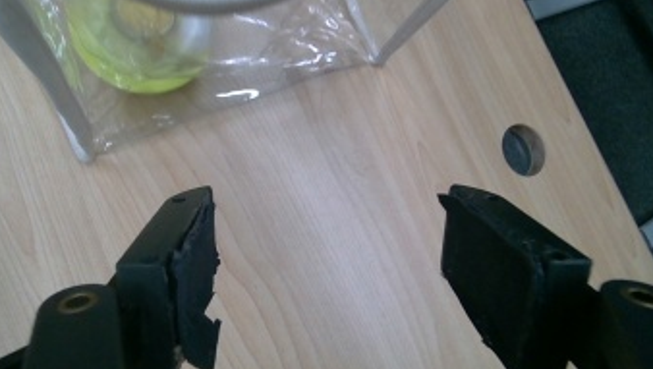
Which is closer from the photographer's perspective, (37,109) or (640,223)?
(37,109)

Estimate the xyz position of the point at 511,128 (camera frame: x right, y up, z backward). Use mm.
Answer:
(170, 52, -402)

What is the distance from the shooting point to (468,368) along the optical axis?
13.45 inches

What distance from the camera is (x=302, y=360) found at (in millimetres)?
297

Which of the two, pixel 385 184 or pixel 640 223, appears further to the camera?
pixel 640 223

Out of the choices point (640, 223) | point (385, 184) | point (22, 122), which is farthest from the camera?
point (640, 223)

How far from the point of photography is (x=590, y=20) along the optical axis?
4.594ft

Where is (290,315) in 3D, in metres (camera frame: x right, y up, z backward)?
(-0.026, -0.094, -0.299)

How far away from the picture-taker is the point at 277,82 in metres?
0.323

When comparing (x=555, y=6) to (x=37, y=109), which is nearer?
(x=37, y=109)

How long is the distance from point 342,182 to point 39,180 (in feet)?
0.691

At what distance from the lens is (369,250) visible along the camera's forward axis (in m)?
0.329

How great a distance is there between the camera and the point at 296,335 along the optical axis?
298 mm

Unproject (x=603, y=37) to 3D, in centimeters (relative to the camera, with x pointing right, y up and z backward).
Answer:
(88.4, 47.1, -140.7)

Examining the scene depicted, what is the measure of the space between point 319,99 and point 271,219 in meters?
0.104

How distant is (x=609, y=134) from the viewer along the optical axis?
134.5 centimetres

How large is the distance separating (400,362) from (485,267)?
0.876ft

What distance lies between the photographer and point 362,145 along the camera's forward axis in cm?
34.2

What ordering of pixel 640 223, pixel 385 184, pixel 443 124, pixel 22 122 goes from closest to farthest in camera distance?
pixel 22 122 → pixel 385 184 → pixel 443 124 → pixel 640 223

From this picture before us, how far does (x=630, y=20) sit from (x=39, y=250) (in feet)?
5.891

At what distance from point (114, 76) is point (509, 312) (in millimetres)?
288

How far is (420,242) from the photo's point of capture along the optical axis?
34.6 cm

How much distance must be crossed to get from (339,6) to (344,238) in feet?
0.631
